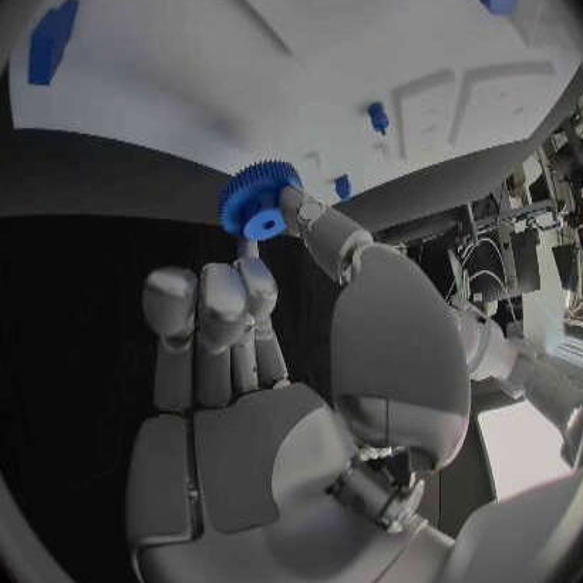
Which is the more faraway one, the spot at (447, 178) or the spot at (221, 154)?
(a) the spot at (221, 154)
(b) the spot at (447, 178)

(b) the spot at (447, 178)

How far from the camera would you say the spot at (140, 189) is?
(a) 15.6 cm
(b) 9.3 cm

(a) 15.6 cm

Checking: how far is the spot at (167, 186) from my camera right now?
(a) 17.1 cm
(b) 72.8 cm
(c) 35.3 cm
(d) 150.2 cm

(a) 17.1 cm

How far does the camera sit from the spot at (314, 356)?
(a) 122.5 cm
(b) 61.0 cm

(a) 122.5 cm

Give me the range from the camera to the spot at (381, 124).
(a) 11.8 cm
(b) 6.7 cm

(a) 11.8 cm

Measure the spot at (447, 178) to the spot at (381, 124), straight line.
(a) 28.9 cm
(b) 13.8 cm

(a) 28.9 cm

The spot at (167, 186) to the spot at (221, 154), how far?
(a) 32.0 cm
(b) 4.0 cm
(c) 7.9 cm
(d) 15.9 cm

(c) 7.9 cm

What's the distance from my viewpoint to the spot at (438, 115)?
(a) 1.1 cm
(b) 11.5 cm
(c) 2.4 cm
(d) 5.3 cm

(b) 11.5 cm

